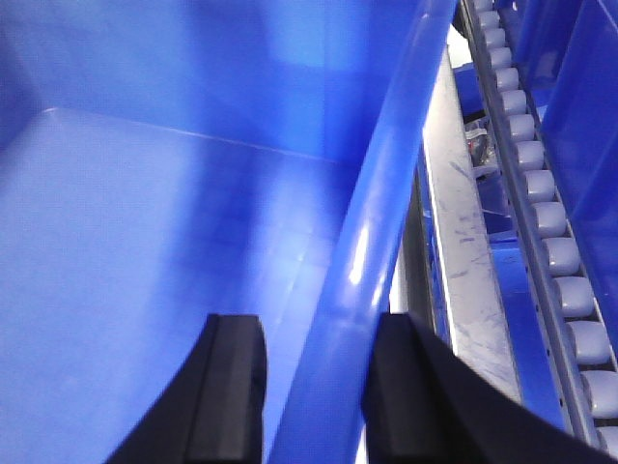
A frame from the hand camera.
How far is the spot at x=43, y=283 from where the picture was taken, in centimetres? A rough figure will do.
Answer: 30 centimetres
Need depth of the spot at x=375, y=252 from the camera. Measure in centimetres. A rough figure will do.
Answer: 11 centimetres
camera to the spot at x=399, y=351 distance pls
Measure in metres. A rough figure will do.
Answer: 0.10 metres
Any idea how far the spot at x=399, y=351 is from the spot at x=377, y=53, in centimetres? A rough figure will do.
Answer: 23 centimetres
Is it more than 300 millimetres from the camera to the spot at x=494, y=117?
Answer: yes
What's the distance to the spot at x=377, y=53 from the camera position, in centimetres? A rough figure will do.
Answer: 28 centimetres
